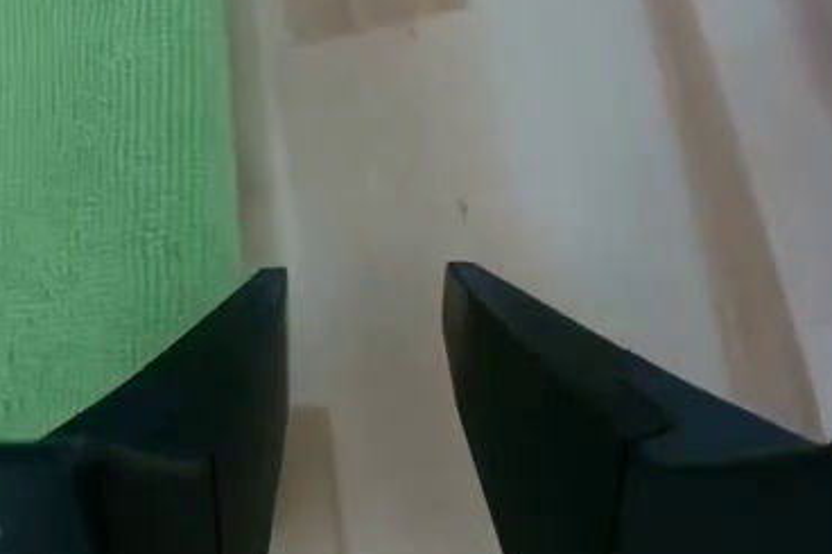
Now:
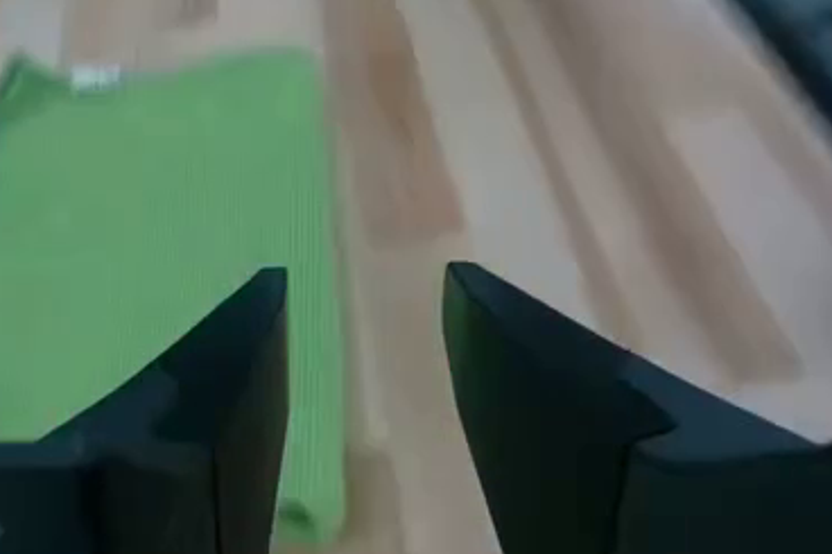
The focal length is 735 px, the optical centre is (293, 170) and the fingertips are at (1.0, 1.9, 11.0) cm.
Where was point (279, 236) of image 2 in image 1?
[134, 15]
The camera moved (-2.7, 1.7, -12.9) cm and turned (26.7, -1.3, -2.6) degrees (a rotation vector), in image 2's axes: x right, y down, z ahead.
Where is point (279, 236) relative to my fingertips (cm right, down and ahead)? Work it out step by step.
Match in image 1: (134, 15)
Lens distortion: small
With the camera's turn undone = (134, 15) rotated by (-26.7, 1.3, 2.6) degrees = (149, 357)
Shift in x = 149 - 279 = -130 px
Pixels from centre = 149 - 293 = -144 px
Depth = (focal length · move right - pixels from centre · move ahead) / shift = (735 · (-2.7) - (-144) · (-12.9)) / (-130) = (-1984.5 - 1857.6) / (-130) = -3842.1 / (-130) = 29.6 cm
Right of the camera = (x - centre x) · depth / focal length = (279 - 293) · 29.6 / 735 = -0.6 cm
Down from the camera = (y - centre y) · depth / focal length = (236 - 170) · 29.6 / 735 = 2.7 cm
From the fingertips = (right, down, depth) - fingertips = (-0.6, 2.7, 29.6) - (1.0, 1.9, 11.0) = (-1.6, 0.8, 18.6) cm
If I closed now, would that point be between the fingertips? no
